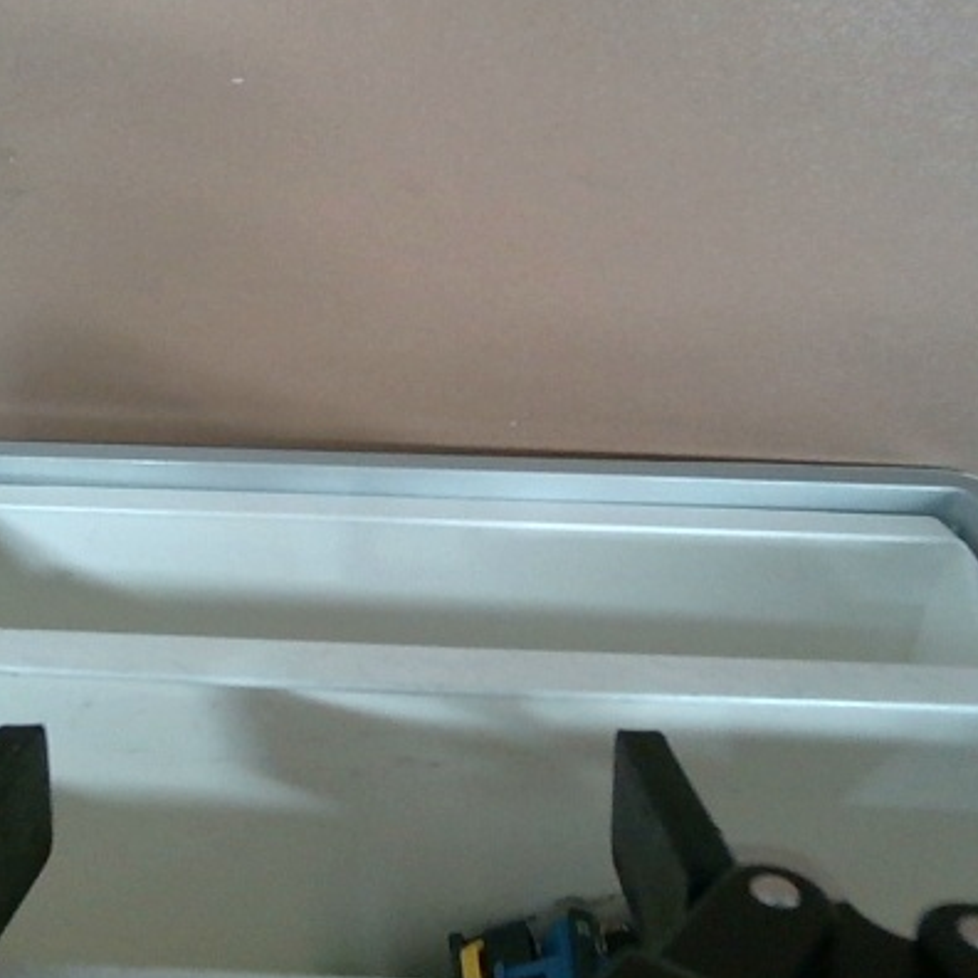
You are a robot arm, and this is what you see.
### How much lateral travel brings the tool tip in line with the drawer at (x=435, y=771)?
18 mm to the right

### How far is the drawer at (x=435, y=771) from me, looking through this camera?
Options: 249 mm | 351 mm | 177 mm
177 mm

